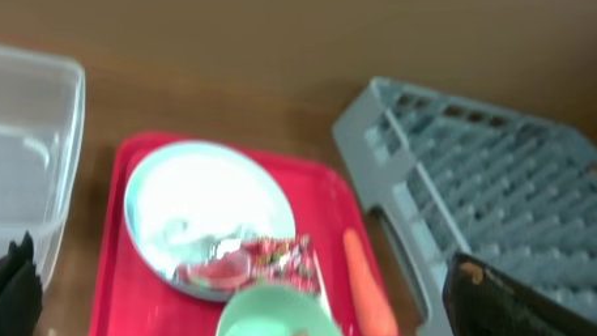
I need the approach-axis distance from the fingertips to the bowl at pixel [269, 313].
Around 19.7 centimetres forward.

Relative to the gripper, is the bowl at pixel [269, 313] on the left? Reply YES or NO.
NO.

